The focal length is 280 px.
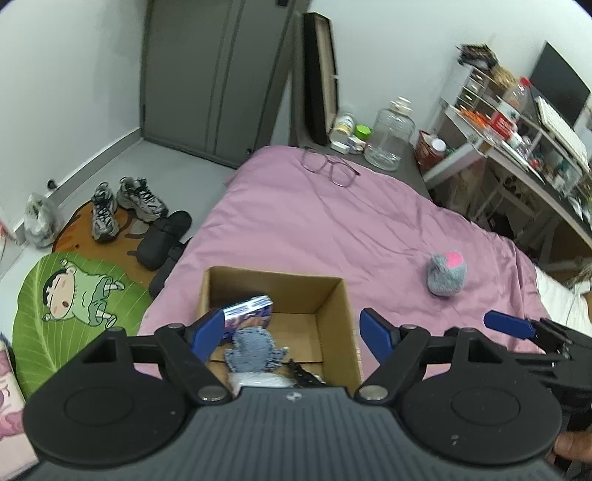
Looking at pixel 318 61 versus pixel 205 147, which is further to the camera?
pixel 205 147

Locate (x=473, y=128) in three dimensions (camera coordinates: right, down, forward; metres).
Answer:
(0.491, -0.320, 0.579)

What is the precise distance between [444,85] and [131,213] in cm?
134.9

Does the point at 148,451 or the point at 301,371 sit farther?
the point at 301,371

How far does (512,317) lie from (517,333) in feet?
0.055

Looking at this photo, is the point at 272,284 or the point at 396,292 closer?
the point at 272,284

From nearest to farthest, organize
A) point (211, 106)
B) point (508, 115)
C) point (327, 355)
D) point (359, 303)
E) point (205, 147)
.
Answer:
point (327, 355), point (359, 303), point (508, 115), point (211, 106), point (205, 147)

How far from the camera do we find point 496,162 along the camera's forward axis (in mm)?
890

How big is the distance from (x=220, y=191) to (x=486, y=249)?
1.075m

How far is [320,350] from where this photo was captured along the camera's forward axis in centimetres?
33.8

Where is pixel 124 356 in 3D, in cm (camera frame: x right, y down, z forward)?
(-5.4, 3.5, 7.0)

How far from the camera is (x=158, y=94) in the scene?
3.752ft

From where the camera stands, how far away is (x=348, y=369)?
0.263m

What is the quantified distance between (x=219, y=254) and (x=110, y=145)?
1206 millimetres

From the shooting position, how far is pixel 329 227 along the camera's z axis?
495 millimetres

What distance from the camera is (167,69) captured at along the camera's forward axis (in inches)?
40.88

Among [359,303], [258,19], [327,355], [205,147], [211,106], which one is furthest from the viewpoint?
[205,147]

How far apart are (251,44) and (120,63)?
2.086ft

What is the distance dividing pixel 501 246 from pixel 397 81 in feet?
2.372

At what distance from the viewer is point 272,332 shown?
1.113 ft

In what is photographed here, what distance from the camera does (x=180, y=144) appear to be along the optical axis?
132.4cm

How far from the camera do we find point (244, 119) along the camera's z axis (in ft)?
3.823

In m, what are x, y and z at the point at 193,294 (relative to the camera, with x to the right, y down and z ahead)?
(-0.131, 0.063, 0.343)
